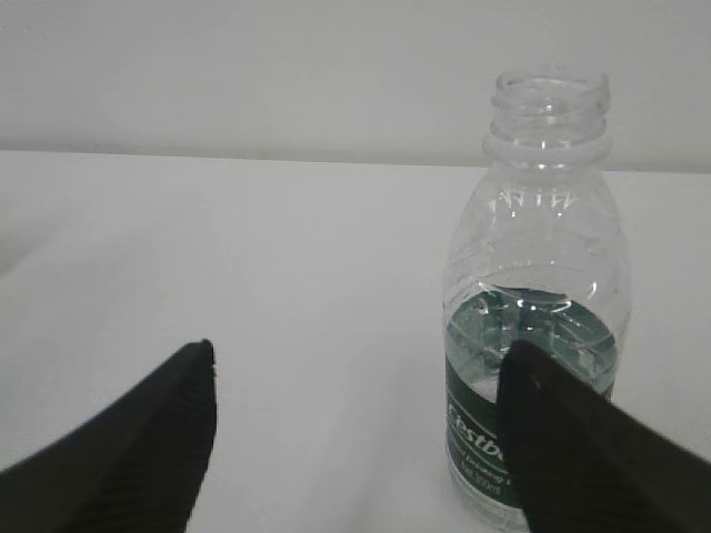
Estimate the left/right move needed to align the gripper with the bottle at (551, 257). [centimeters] 13.4 centimeters right
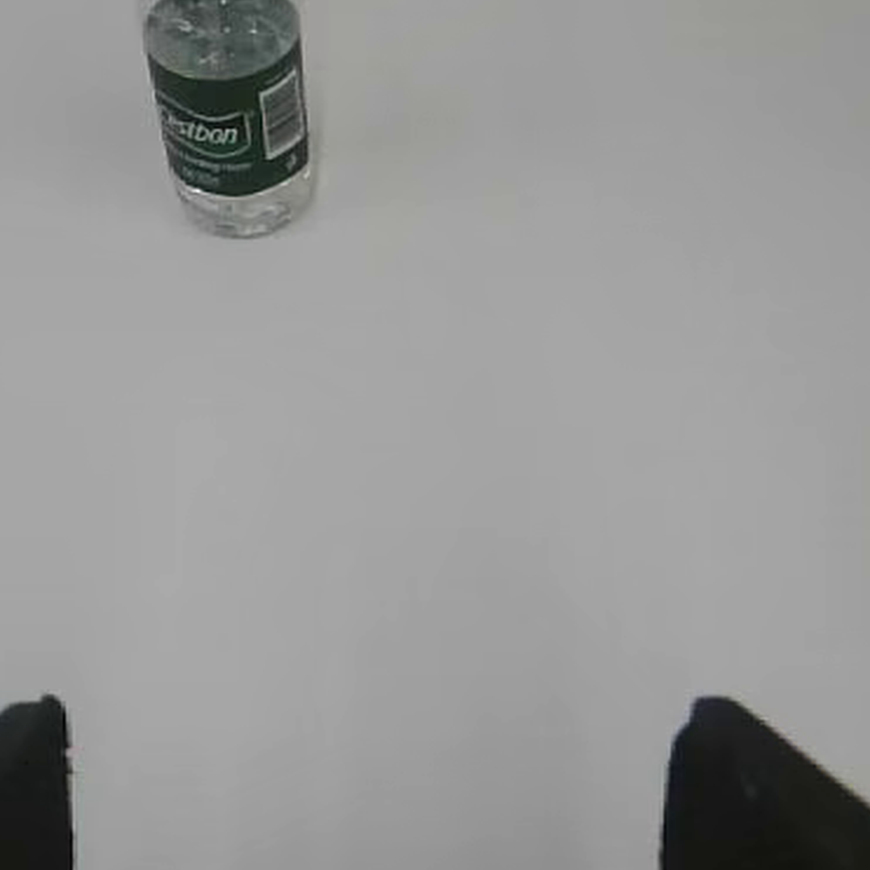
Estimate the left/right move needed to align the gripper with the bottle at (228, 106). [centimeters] 4.1 centimeters left
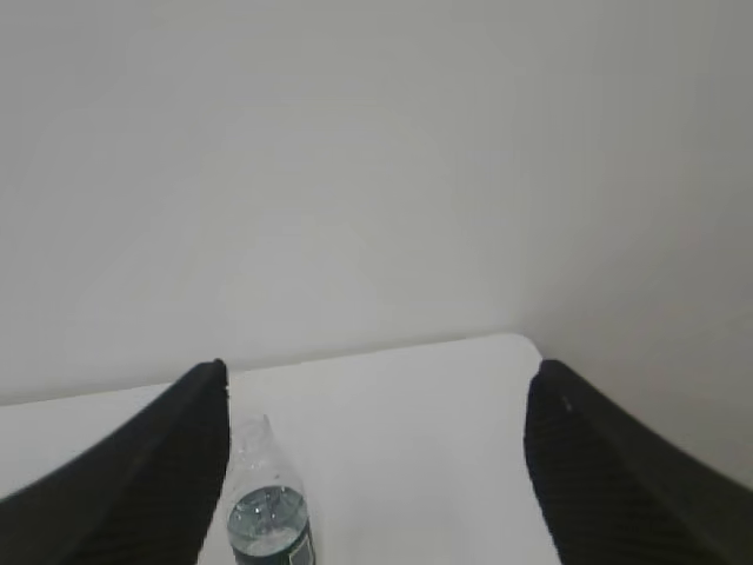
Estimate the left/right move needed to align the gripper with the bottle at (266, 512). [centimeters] 6.9 centimeters left
